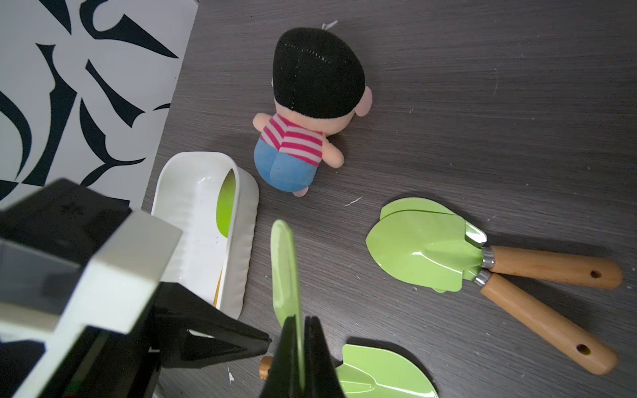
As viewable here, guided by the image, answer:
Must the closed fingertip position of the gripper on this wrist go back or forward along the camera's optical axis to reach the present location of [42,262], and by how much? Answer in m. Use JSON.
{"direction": "back", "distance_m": 0.033}

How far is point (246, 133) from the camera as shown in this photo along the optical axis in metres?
0.379

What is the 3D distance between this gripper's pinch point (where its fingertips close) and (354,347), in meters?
0.195

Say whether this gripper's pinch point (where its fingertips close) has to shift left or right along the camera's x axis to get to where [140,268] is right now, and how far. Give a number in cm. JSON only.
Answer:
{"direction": "left", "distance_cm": 5.6}

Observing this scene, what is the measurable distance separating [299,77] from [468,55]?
0.650 ft

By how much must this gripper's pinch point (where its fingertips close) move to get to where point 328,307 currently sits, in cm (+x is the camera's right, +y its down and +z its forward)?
(2.6, 7.4, 18.3)

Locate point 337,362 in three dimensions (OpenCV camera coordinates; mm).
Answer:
(36, 180, 265)

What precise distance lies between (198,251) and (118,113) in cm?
33.0

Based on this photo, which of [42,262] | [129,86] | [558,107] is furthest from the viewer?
[129,86]

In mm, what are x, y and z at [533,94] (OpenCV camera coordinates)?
(229, -100, 225)

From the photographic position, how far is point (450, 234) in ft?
0.728

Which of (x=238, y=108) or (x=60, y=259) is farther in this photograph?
(x=238, y=108)

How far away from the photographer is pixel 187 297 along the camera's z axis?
0.147m

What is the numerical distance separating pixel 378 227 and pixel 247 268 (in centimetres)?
19.3

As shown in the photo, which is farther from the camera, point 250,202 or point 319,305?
point 250,202

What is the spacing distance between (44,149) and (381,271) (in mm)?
575

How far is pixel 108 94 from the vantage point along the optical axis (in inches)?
17.28

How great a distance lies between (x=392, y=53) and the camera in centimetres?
29.3

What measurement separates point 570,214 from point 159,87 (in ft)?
2.298

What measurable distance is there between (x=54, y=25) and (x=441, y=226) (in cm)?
63.7

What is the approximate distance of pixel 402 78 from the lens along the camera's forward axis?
28.3cm

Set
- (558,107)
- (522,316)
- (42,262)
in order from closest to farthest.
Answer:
(42,262) < (522,316) < (558,107)

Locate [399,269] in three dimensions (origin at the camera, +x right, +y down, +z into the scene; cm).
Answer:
(10.2, 7.1, 24.5)

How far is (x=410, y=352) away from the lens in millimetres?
236

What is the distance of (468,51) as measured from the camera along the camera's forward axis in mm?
256

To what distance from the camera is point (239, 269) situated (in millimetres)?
307

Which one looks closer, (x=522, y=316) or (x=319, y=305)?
(x=522, y=316)
